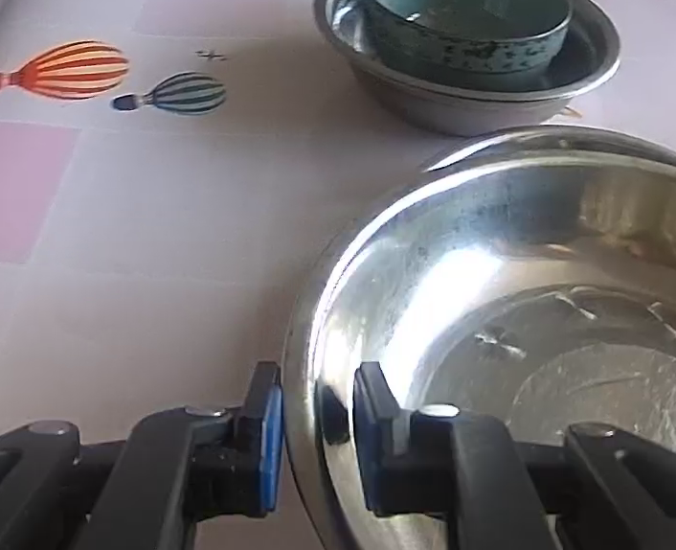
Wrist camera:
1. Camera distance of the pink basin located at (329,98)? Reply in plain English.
I don't see any pink basin in this image.
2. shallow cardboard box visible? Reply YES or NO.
NO
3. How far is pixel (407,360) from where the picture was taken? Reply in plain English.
Around 7.5 inches.
